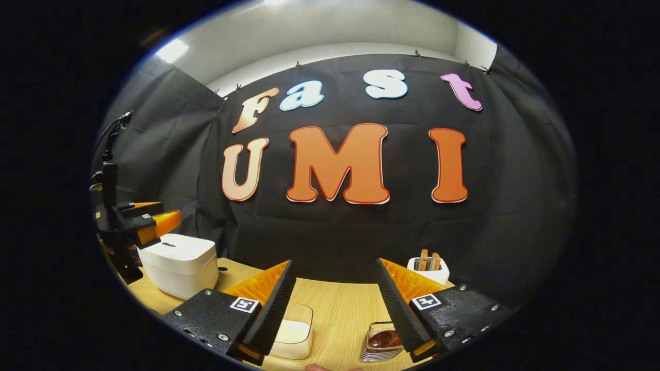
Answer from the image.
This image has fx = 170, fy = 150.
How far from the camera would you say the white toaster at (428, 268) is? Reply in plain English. The white toaster at (428, 268) sits about 37.5 cm away.
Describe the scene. A fisheye view shows a gripper with black and orange jaws over a light wooden table. A white lidded container, a white toaster with slices in it and a couple of smaller items are on the table, with another orange-tipped gripper at the left. Behind them, a black curtain carries large colourful letters reading "Fast UMI".
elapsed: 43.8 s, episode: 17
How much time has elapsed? 43.8 s
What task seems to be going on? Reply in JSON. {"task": "tabletop manipulation, exact goal unclear", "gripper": "open, holding nothing visible"}
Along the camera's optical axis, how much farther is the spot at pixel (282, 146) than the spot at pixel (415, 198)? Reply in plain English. 10.1 cm more distance.
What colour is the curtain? The curtain is black.
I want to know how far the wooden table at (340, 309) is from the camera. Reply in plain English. Approximately 36.2 cm.
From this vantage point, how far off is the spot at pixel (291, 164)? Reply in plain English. I'd say 58.3 cm.
